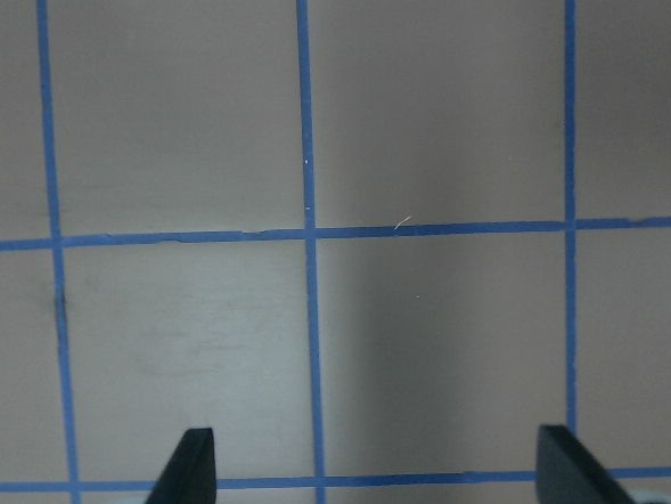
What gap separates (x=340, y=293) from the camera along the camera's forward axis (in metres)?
0.497

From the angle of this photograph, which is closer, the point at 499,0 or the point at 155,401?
the point at 499,0

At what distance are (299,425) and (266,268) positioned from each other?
0.154 metres

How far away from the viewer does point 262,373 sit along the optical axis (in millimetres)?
504

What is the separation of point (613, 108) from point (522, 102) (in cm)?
8.4

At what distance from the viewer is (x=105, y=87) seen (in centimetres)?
48.6

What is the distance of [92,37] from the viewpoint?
483 millimetres

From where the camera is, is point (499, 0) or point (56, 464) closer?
point (499, 0)

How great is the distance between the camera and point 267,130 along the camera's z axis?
48.7cm

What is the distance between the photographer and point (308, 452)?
50.9 cm

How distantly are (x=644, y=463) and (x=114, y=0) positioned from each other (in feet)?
2.167

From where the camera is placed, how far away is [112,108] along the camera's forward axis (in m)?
0.488

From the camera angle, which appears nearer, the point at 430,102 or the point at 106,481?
the point at 430,102

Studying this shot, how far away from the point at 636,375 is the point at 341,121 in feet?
1.201

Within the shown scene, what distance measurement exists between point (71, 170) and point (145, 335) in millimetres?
170

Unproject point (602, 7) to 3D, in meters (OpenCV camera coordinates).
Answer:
(0.242, -0.222, 0.475)

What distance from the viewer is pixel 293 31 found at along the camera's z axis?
48.0cm

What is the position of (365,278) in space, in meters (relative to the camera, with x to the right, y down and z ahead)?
(0.028, 0.025, 0.496)

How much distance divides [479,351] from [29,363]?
43.1cm

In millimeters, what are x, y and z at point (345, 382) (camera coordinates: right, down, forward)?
(10, 124, 503)

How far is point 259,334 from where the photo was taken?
1.644 feet
